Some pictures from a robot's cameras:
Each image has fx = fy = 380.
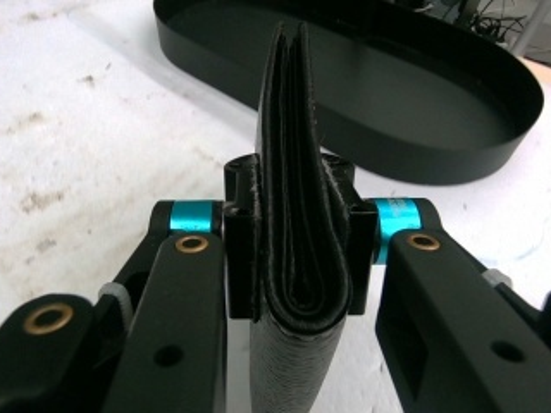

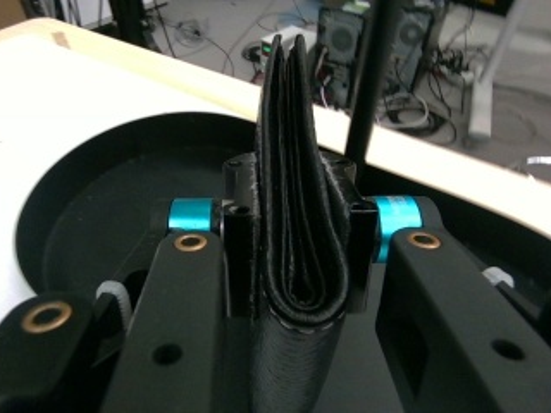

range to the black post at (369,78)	17 centimeters.
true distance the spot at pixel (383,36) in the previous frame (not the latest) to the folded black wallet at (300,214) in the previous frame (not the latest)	29 centimeters.
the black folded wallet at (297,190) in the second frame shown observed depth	9 centimeters.
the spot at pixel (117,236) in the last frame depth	21 centimeters.
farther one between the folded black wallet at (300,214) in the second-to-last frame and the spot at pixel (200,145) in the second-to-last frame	The spot at pixel (200,145) in the second-to-last frame.
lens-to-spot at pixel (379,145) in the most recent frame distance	28 centimeters.
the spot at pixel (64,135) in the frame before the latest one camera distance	23 centimeters.
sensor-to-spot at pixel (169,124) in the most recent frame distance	25 centimeters.
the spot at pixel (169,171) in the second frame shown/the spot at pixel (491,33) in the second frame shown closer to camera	The spot at pixel (169,171) in the second frame shown.
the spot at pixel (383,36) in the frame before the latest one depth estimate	33 centimeters.
